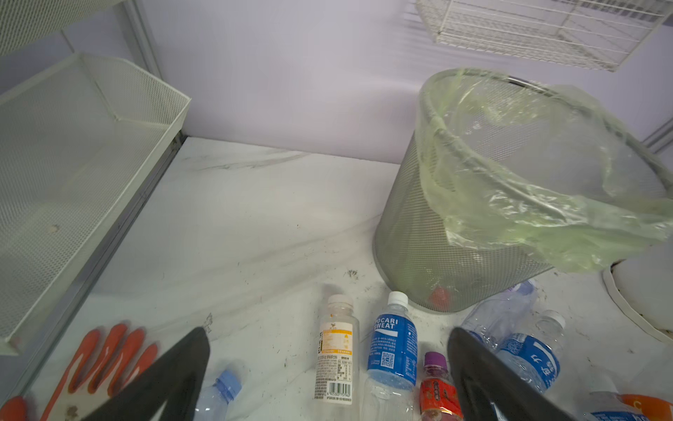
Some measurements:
(1) If the goal is to get the red-labelled bottle at (440, 407) nearer the photo's vertical midline, should I tap its right or left side?
Solution: right
(2) If the arm reached for the image centre instead of the orange-and-white work glove, which way would it be off from the orange-and-white work glove, right or left?
Solution: right
(3) During a left-to-right gripper sweep in the camera's view, is the orange-and-white work glove reached after or before the gripper's present spot?
Solution: before
(4) Using only one horizontal arrow key, which one, left or right, walks a crosshair from the white-capped bottle at (337, 367) onto the red-labelled bottle at (440, 407)?
Solution: right
